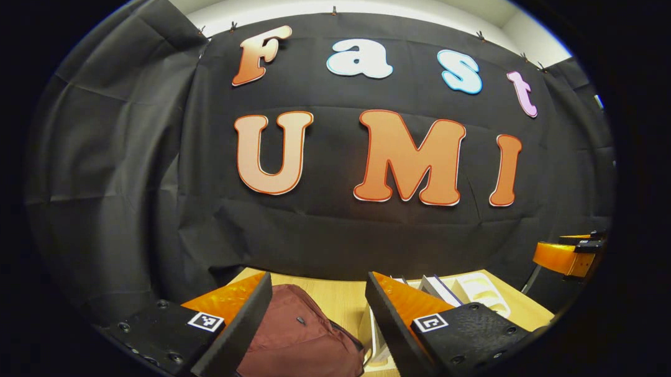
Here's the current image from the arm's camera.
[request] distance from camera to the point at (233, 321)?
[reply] 6.6 centimetres
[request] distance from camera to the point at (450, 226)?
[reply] 66.0 centimetres
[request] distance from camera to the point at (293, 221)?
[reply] 64.2 centimetres
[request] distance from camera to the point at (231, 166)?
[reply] 62.5 centimetres
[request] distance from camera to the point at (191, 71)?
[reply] 52.8 centimetres
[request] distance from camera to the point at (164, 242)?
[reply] 50.6 centimetres
